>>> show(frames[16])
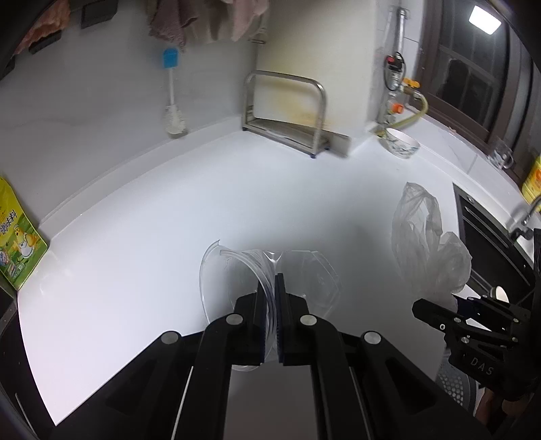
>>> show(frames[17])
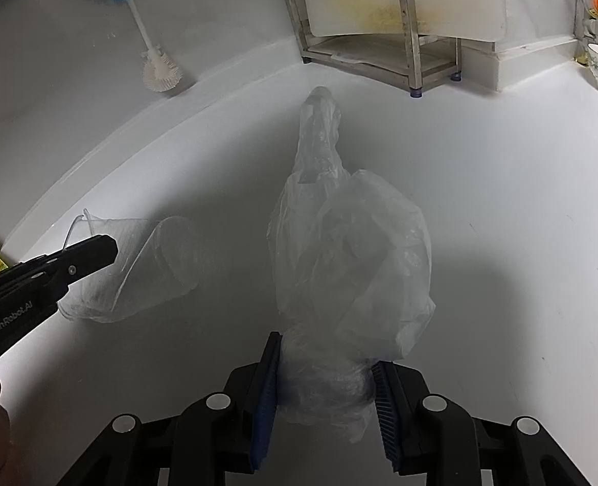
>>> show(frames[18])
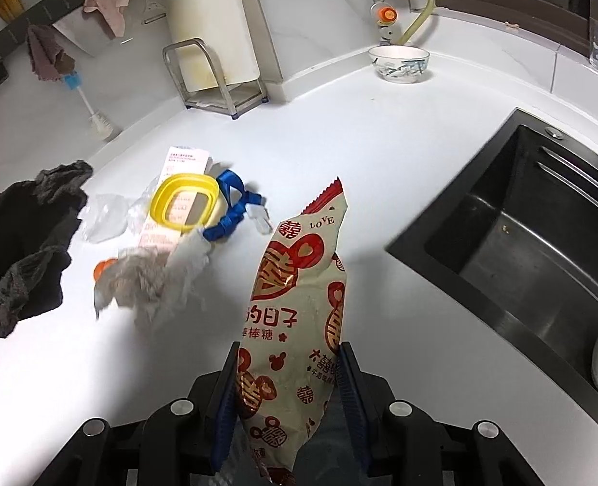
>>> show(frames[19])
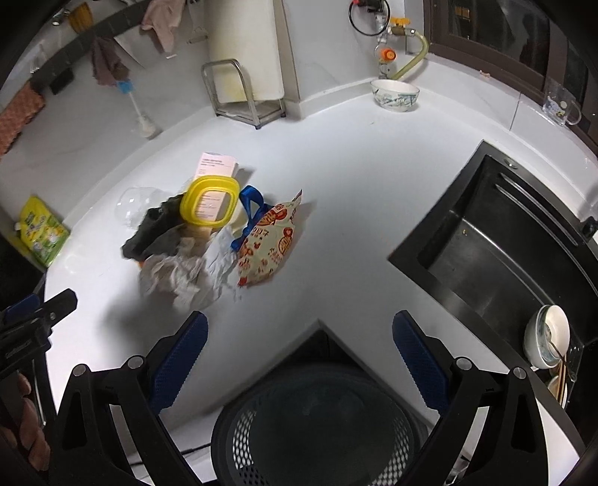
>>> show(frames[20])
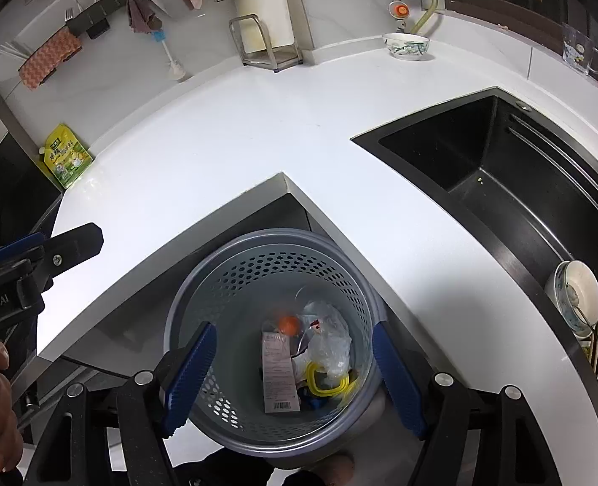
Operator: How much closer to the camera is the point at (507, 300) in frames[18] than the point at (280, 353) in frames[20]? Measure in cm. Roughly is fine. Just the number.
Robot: 18
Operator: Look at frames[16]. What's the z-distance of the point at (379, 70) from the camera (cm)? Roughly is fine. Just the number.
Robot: 37
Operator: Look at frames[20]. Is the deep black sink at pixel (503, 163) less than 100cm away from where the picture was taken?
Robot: yes
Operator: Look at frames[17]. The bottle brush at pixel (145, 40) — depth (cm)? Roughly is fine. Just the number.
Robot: 29
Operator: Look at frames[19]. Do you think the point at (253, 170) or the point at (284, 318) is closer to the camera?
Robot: point at (284, 318)
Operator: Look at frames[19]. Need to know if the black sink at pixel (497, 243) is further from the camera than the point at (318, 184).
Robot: yes
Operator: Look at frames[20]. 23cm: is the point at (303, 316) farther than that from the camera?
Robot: yes
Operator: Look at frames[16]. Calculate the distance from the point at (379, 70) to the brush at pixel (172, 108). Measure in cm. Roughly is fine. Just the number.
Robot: 51
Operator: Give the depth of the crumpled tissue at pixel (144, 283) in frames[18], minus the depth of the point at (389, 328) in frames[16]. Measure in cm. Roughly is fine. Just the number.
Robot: 4
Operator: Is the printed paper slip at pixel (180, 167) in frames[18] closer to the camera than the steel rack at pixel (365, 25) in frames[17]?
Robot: no
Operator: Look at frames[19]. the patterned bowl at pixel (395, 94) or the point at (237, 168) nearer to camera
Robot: point at (237, 168)
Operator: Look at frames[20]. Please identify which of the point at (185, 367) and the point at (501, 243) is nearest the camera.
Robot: point at (185, 367)
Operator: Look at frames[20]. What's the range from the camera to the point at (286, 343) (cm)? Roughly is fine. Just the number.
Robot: 48
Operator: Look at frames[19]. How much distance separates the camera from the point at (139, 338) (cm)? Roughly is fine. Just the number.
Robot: 22
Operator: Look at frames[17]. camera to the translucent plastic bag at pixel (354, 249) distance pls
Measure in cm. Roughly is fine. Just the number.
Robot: 9
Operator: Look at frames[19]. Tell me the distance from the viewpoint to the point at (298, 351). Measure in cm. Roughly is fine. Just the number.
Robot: 20
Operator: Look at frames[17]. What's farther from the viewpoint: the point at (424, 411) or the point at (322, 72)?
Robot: point at (322, 72)
